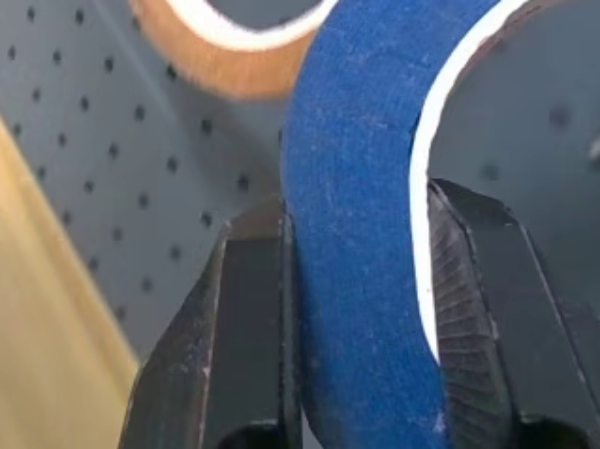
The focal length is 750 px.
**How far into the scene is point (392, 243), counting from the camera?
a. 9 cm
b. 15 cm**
a.

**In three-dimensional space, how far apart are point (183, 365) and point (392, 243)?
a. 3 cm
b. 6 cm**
a.

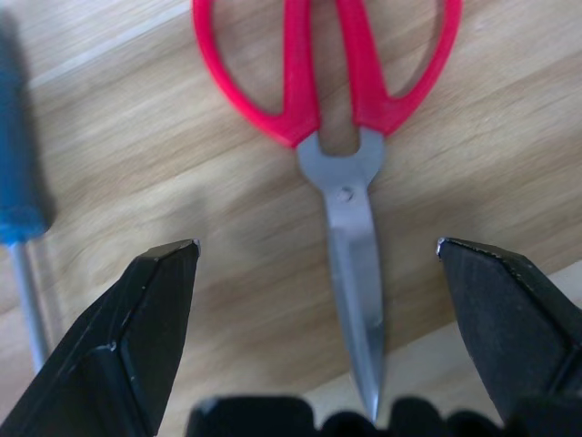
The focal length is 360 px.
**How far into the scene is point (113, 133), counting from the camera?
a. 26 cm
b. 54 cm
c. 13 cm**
c.

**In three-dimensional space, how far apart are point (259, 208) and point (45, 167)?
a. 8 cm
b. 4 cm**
a.

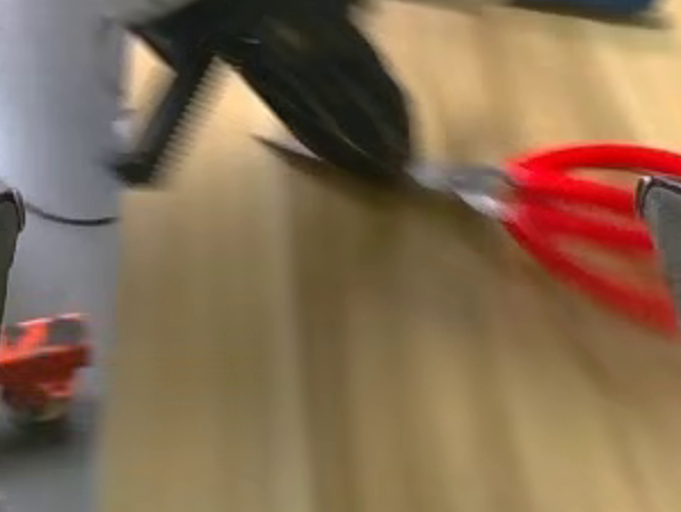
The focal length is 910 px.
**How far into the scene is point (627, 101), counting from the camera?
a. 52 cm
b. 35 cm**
b.

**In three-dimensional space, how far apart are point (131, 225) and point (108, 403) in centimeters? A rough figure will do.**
6 cm

